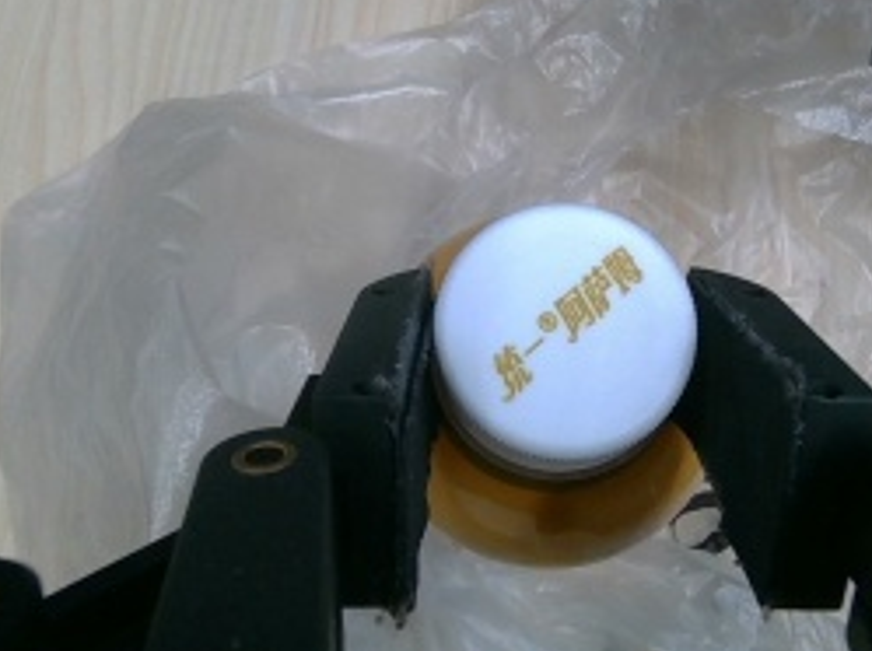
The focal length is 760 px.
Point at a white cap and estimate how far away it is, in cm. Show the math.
Location: (562, 313)
Endpoints: (565, 208), (565, 474)
Size in the image = 474 - 208 = 266 px
Actual size ~ 3.1 cm
Distance from the camera = focal length * actual size / size in the image = 760 * 3.1 / 266 = 8.9 cm
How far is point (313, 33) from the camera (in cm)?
28.7
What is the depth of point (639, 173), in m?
0.26
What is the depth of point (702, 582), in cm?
18.7
